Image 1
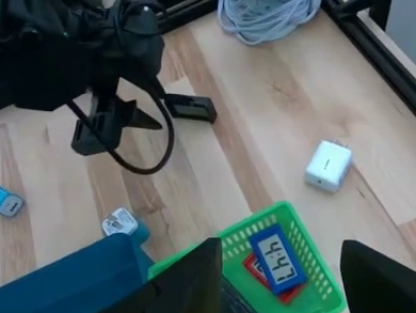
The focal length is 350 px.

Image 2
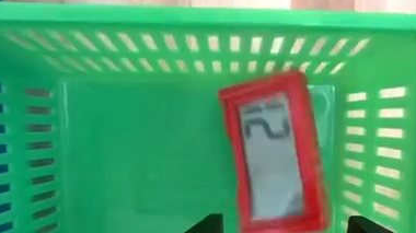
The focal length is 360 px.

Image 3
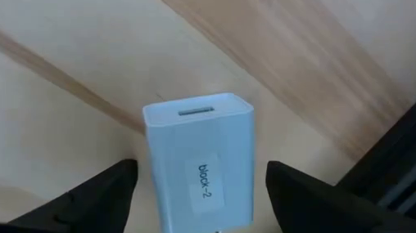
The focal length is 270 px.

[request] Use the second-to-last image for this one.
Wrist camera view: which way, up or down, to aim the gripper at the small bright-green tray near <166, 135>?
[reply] Up
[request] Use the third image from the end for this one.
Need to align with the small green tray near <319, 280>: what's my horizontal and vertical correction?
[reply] 5.4 cm right and 13.5 cm down
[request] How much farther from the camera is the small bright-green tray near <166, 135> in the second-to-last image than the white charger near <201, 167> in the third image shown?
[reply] 7.6 cm
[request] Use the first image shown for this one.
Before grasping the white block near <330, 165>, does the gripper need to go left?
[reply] No
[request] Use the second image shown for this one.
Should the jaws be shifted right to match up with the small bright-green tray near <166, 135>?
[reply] No
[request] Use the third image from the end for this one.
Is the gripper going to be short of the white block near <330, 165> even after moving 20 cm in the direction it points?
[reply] Yes
